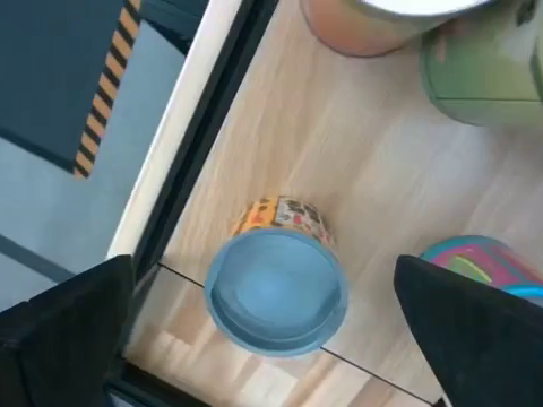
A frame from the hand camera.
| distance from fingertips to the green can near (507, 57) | 96 mm |
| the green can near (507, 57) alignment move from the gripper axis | right by 72 mm, up by 61 mm |
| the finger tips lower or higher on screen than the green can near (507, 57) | lower |
